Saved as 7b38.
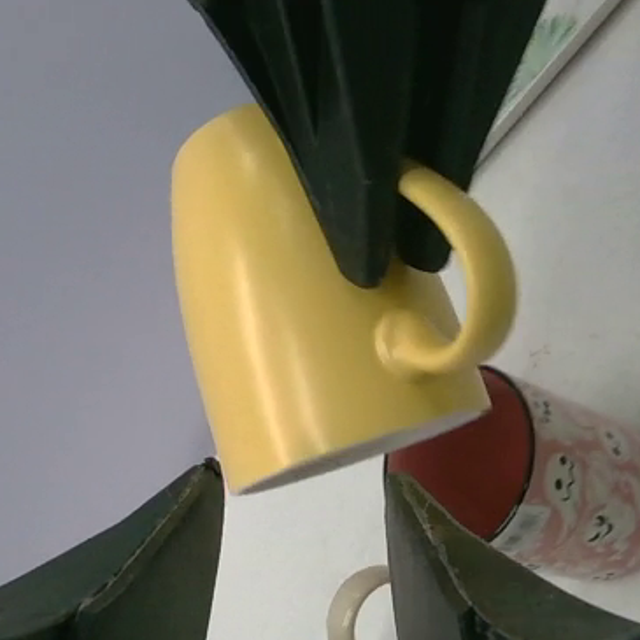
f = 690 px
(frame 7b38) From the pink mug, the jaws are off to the left as seen in the photo.
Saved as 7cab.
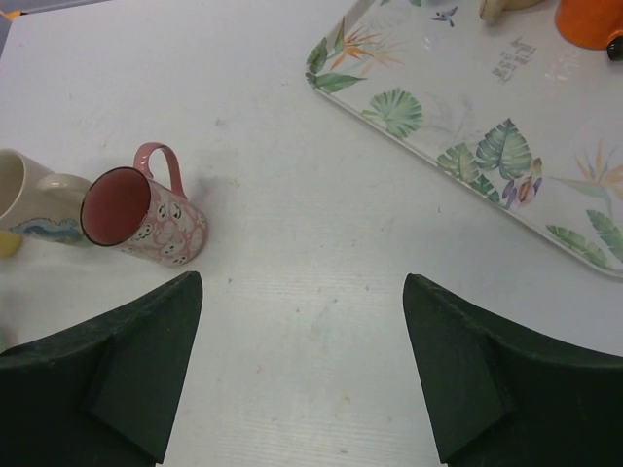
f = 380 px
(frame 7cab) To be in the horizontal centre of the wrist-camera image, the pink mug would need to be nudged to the right.
